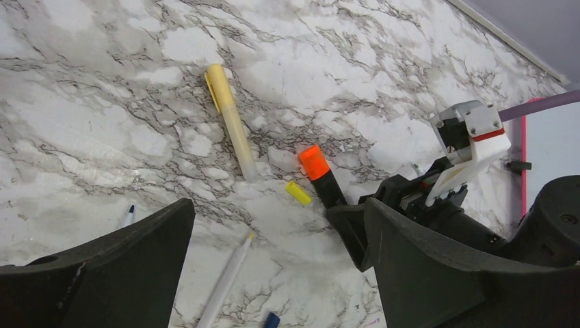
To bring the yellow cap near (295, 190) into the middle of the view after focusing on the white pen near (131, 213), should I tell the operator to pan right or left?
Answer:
right
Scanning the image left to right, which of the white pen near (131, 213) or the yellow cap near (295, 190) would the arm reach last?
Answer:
the yellow cap
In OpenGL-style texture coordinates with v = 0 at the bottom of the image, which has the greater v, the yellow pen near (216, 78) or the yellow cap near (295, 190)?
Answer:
the yellow pen
